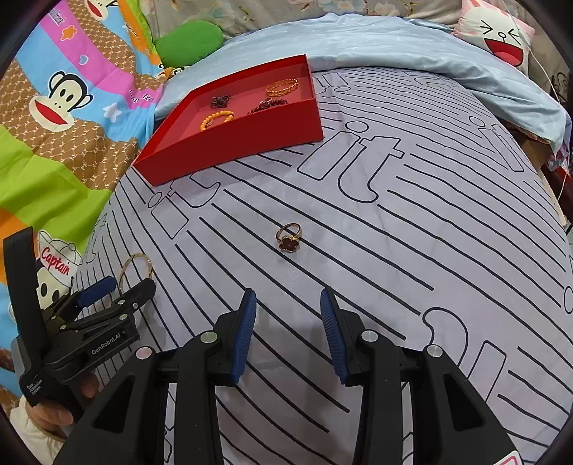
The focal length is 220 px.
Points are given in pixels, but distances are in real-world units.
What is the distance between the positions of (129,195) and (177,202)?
141mm

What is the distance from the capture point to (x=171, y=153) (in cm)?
22.1

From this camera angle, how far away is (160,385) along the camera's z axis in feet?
0.198

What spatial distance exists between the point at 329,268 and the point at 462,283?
9.7 centimetres

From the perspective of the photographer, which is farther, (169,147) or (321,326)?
(169,147)

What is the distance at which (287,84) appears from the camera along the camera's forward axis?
0.325 meters

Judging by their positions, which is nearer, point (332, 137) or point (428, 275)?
point (428, 275)

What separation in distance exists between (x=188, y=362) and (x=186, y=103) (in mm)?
442

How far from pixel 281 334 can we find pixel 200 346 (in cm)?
7.4

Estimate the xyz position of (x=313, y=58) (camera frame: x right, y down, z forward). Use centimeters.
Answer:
(4.8, -34.3, 31.0)

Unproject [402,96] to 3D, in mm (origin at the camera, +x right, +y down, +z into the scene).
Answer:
(161, -203, 232)

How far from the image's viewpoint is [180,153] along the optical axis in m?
0.221

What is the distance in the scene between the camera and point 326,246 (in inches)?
6.21

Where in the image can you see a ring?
(289,237)

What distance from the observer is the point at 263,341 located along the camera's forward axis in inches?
5.35

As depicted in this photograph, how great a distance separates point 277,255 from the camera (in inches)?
6.50

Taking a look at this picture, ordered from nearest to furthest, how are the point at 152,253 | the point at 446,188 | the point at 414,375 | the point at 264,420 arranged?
the point at 414,375 → the point at 264,420 → the point at 446,188 → the point at 152,253

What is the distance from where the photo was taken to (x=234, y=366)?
0.068 m
